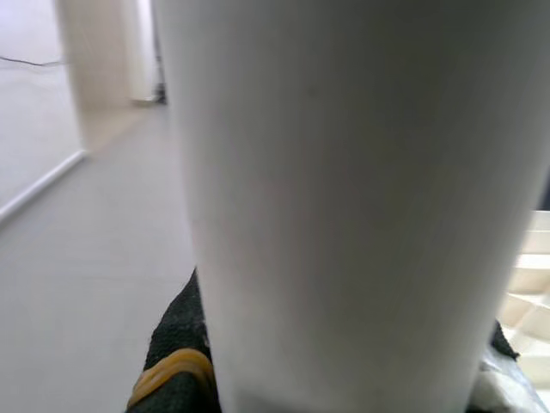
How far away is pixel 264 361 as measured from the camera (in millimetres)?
67

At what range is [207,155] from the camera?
61 mm

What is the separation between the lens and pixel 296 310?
61 mm

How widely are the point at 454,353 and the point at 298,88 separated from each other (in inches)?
2.19

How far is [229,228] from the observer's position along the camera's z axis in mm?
62

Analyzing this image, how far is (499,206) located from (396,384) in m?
0.038

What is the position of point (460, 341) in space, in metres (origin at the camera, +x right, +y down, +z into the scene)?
(0.034, 0.025, 0.065)

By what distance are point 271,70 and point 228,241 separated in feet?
0.098

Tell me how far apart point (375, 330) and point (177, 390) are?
0.122 feet

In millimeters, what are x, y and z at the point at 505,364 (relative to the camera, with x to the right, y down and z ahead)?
(45, 32, 69)

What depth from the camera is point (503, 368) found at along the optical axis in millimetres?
68

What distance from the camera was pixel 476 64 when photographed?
0.168ft

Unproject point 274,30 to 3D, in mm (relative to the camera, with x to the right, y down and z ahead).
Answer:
(0, -26, 53)

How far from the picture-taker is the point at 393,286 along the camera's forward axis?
58 mm

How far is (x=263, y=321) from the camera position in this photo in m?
0.064

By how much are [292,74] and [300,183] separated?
0.017 meters

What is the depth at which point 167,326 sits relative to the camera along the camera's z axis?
0.074 meters
